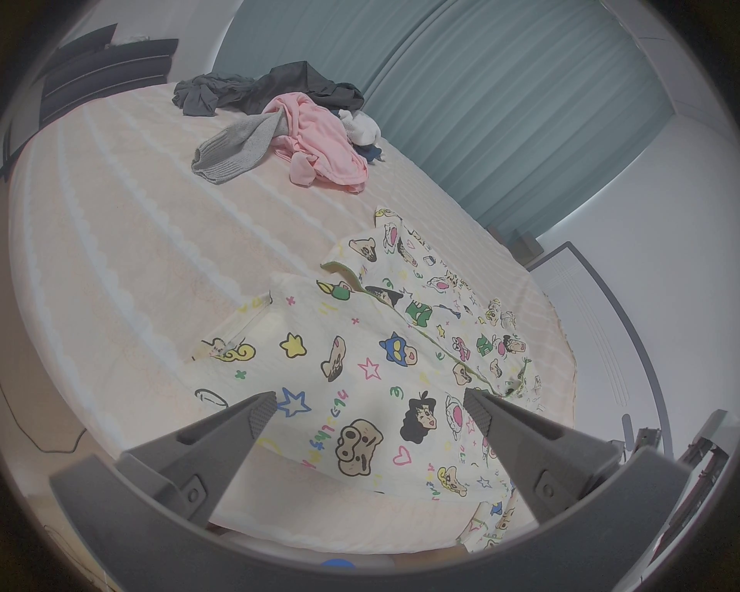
Between pixel (209, 215) and pixel (435, 133), how far is it, in centimetres? Just the number. Answer: 150.9
What depth would a depth sensor at the camera report for pixel (417, 283), in centimetres? Just the number. Answer: 33.2
What distance separates pixel (553, 304) from the camera, in centimetres? Just the number. Answer: 94.6
